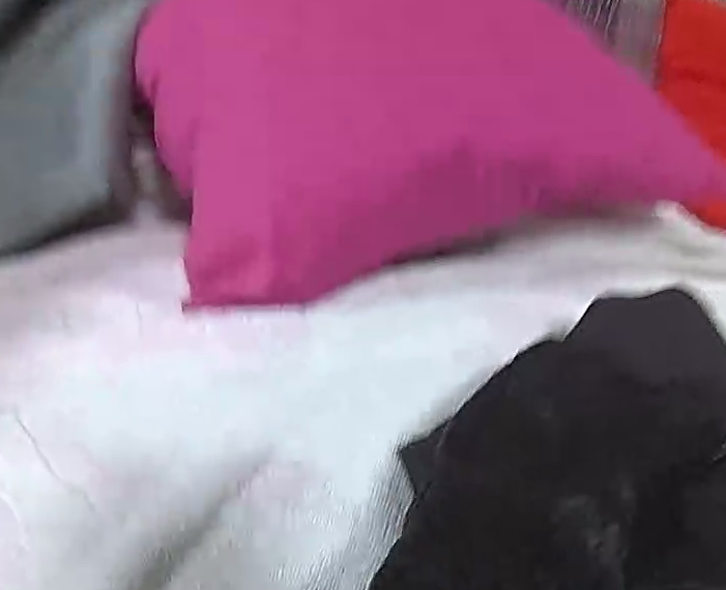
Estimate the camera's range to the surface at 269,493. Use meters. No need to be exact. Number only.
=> 0.25
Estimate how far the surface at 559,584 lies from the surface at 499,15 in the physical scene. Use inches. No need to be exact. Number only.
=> 17
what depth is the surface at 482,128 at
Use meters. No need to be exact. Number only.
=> 0.39
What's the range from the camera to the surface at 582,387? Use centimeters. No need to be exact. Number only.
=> 25
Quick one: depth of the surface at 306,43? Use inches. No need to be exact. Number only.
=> 17
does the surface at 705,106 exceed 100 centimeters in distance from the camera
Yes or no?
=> no
